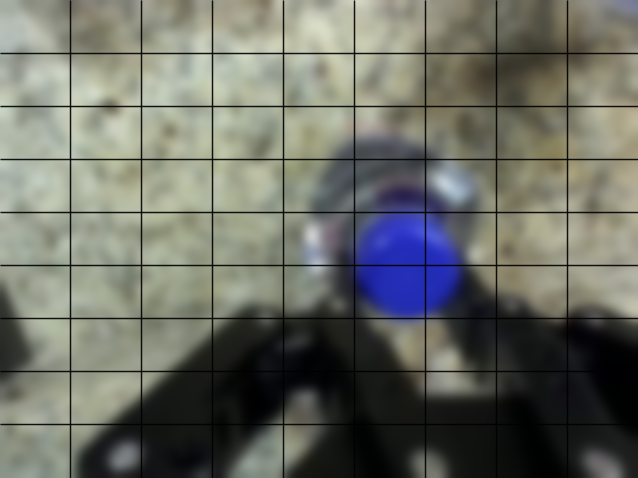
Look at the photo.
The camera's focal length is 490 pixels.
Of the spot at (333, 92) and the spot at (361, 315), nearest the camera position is the spot at (361, 315).
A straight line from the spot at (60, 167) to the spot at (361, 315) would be 11.5 inches long.
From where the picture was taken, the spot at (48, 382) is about 11.6 inches away.
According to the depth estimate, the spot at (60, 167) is 13.2 inches from the camera.
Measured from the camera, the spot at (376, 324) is 10.2 inches away.
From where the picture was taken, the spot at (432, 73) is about 11.6 inches away.
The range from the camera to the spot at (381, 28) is 11.4 inches.
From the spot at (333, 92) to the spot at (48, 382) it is 9.8 inches.
